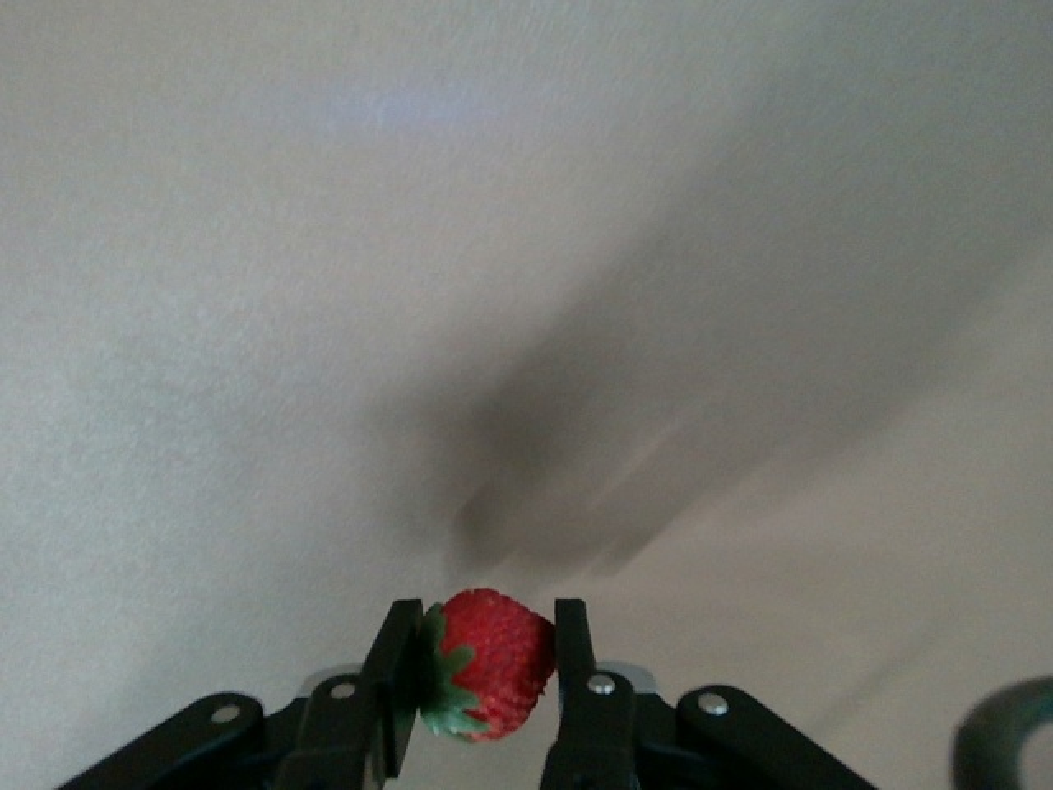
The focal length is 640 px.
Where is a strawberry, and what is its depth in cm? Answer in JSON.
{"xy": [487, 645], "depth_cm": 13.7}
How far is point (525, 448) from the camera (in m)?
0.167
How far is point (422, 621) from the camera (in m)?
0.153
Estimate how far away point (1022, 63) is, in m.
0.148
